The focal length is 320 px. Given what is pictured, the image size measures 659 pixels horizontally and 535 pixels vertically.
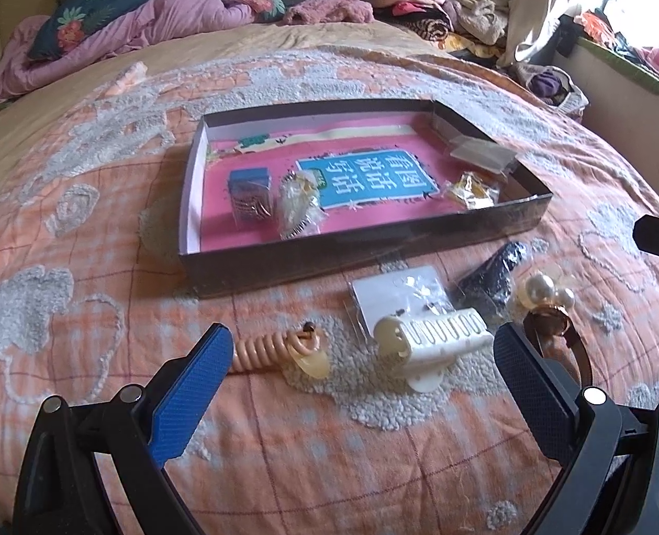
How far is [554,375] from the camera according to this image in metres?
0.07

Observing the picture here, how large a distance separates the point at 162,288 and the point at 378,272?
0.501ft

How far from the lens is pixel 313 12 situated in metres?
1.09

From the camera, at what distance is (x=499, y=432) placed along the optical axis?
0.15 metres

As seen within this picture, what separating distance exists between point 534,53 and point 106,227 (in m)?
1.98

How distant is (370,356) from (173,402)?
134mm

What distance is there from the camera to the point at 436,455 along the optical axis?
0.482ft

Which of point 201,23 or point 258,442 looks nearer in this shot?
point 258,442

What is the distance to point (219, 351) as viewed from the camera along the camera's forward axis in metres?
0.10

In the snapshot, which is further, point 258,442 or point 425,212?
point 425,212

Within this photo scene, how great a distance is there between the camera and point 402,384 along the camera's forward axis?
0.18 meters

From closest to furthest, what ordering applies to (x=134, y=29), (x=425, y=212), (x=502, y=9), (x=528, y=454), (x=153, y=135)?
(x=528, y=454) < (x=425, y=212) < (x=153, y=135) < (x=134, y=29) < (x=502, y=9)

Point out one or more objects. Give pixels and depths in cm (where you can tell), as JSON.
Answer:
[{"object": "earring card", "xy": [399, 288], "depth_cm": 20.8}, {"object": "purple blanket", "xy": [126, 27], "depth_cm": 86.8}, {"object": "blue packet", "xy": [250, 194], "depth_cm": 22.0}, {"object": "shallow dark box", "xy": [362, 260], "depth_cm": 21.8}, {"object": "coiled peach tie", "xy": [268, 351]}]

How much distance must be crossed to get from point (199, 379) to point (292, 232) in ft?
0.49

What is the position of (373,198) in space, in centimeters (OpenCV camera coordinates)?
(3.8, -5.9, 27.2)

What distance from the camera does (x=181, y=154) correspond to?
323mm

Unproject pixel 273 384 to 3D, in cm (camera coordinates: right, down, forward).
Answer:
(-3.2, 6.6, 17.3)

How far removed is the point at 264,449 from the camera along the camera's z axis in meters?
0.15
